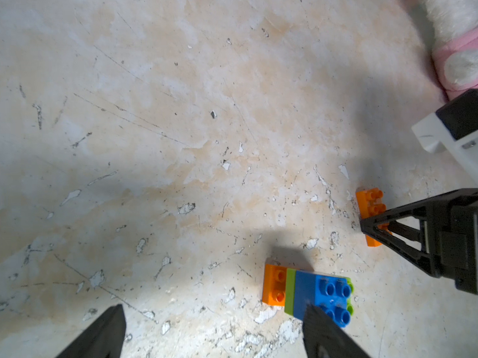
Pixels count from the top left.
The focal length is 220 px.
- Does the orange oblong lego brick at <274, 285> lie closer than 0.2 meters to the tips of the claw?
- Yes
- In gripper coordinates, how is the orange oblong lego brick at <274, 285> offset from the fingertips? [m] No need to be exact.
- Right: 0.05 meters; down: 0.07 meters; forward: 0.07 meters
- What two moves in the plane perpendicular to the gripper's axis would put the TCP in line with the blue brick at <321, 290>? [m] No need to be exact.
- Right: 0.07 meters; down: 0.03 meters
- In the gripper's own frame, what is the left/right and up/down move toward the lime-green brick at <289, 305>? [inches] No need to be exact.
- Right: 2 inches; down: 2 inches
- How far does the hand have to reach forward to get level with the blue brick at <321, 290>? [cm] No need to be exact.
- 4 centimeters
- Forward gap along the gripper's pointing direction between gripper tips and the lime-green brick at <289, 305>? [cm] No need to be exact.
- 5 centimeters
